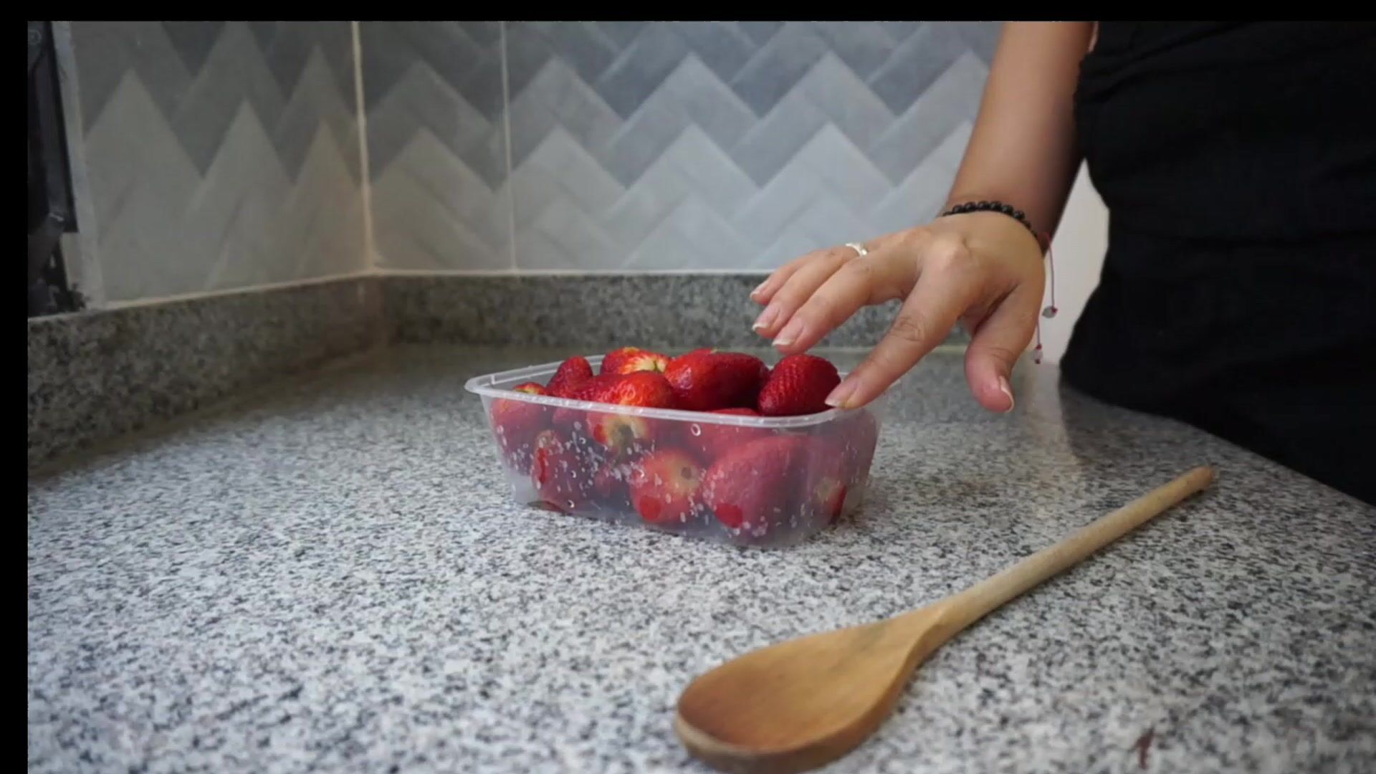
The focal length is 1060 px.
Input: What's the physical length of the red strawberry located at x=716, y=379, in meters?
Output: 0.047 m
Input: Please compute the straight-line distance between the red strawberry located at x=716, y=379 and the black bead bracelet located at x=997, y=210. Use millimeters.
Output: 219 mm
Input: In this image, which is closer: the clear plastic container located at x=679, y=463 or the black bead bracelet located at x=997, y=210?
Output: The clear plastic container
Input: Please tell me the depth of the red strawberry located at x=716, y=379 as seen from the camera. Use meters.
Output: 0.498 m
